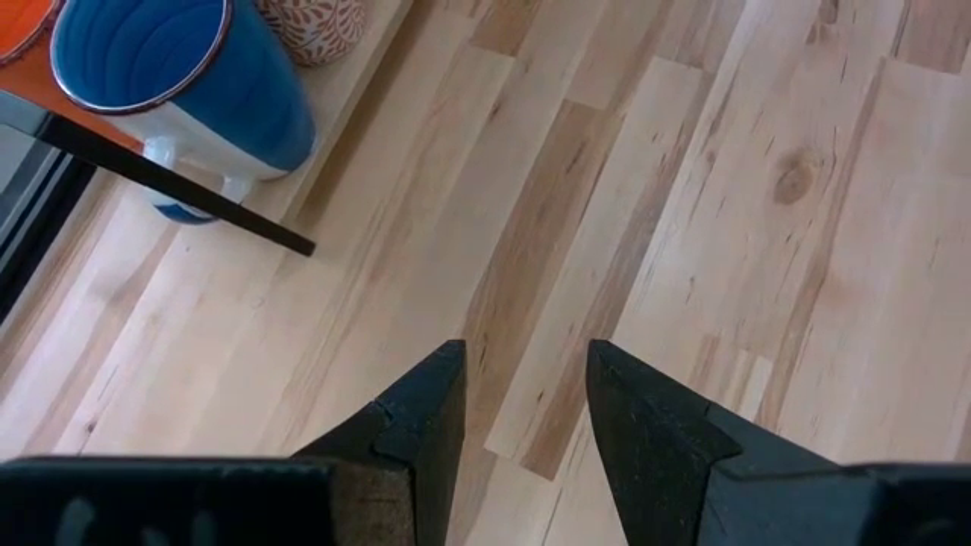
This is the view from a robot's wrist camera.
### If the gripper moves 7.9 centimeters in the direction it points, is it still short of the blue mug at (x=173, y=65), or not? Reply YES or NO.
YES

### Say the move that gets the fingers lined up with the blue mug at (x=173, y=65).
left: 17.2 centimeters; up: 7.2 centimeters

